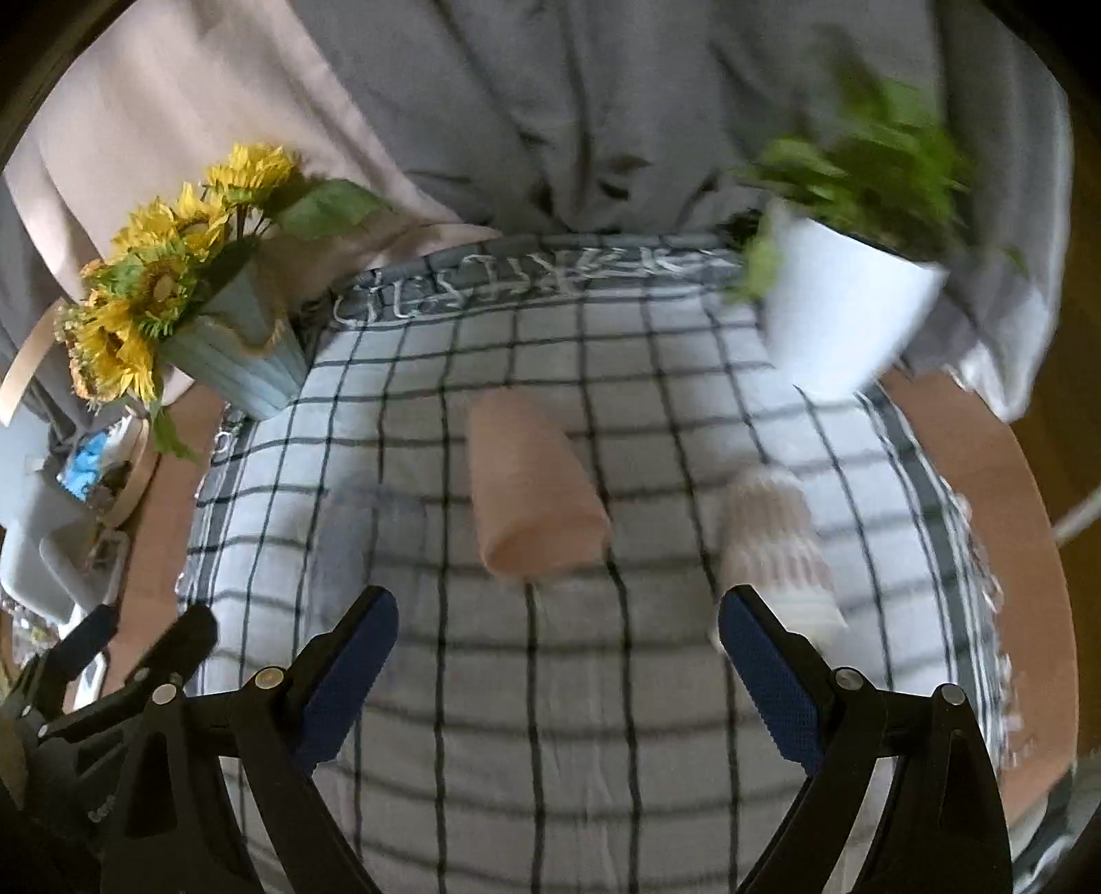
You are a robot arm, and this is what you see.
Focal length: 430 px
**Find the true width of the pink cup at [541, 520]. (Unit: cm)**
6.5

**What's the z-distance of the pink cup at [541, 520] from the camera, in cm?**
20.9

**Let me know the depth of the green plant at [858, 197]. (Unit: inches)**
6.5

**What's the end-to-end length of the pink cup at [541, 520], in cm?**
11.9

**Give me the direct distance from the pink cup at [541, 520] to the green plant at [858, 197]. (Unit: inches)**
10.7

